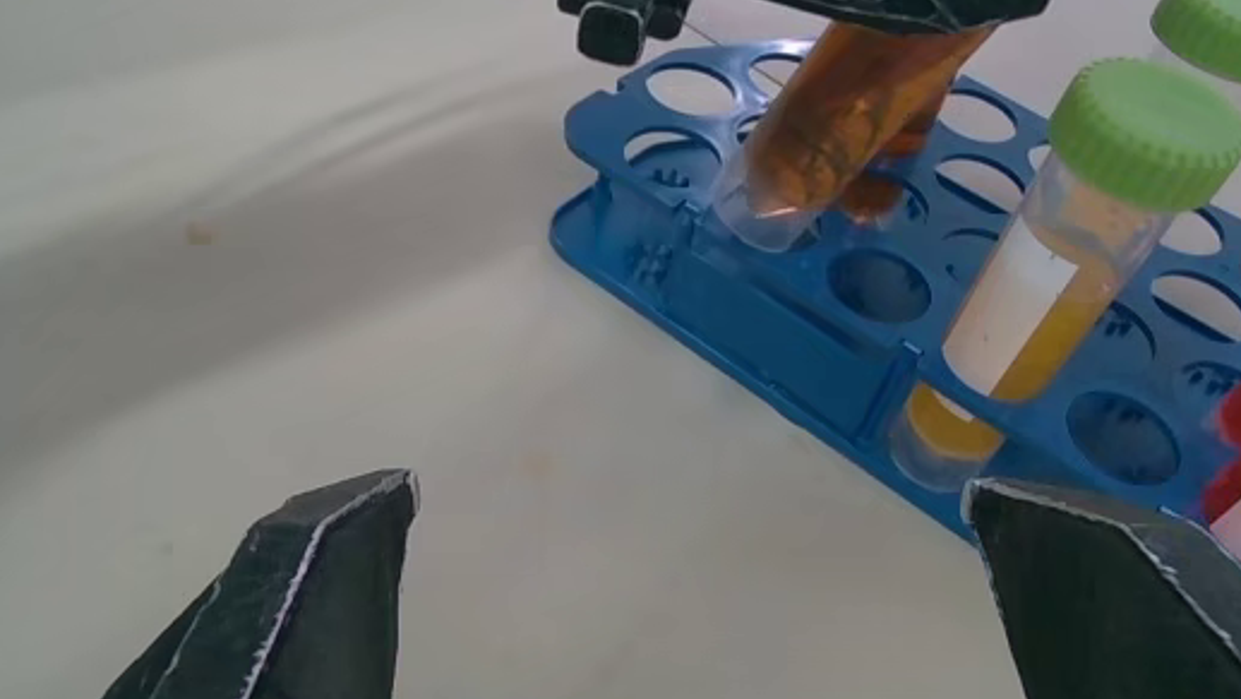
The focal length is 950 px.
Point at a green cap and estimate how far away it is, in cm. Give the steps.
Pixel: (1143, 133)
Endpoints: (1069, 87), (1225, 181)
Apparent size = sqrt((1225 - 1069)**2 + (181 - 87)**2) = 182 px
Actual size ~ 3.4 cm
Distance from the camera = focal length * actual size / apparent size = 950 * 3.4 / 182 = 17.7 cm
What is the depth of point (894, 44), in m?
0.228
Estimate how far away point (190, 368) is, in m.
0.247
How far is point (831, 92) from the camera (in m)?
0.236
